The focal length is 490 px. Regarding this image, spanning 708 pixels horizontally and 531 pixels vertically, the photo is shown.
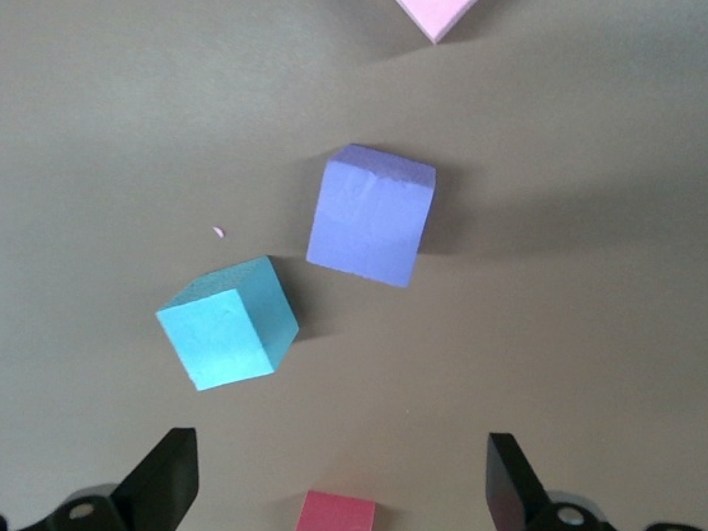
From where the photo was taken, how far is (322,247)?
0.277 meters

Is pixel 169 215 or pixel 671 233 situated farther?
pixel 169 215

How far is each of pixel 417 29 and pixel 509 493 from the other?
0.251 metres

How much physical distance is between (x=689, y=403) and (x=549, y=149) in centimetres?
21.7

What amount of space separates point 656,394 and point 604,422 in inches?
1.66

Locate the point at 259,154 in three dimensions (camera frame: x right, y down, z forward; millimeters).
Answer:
(-61, -72, 324)

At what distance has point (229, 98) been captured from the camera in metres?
0.313

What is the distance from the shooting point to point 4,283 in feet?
1.294

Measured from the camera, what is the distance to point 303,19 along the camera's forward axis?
0.290 metres

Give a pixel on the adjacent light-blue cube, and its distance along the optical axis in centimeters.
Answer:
(228, 324), 30.8 centimeters

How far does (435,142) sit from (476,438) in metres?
0.232

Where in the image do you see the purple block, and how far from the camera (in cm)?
[370, 215], 26.6 cm

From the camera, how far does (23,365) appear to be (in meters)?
0.424

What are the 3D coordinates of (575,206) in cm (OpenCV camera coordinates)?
(14.0, -3.7, 30.5)

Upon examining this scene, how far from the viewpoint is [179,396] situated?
412 mm

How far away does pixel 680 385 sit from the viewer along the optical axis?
0.339 m

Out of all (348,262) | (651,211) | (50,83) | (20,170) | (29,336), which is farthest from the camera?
(29,336)

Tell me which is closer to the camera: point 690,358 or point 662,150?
point 662,150

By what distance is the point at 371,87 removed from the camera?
29.8 centimetres
